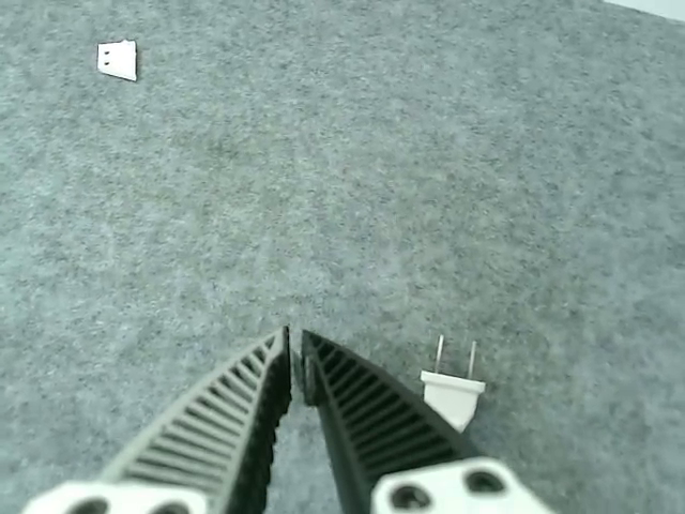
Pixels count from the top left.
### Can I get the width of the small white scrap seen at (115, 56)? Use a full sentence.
The width across the small white scrap seen at (115, 56) works out to 18 millimeters.

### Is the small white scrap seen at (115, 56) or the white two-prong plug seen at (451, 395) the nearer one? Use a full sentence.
Looking at the small white scrap seen at (115, 56) and the white two-prong plug seen at (451, 395), the camera sits closer to the white two-prong plug.

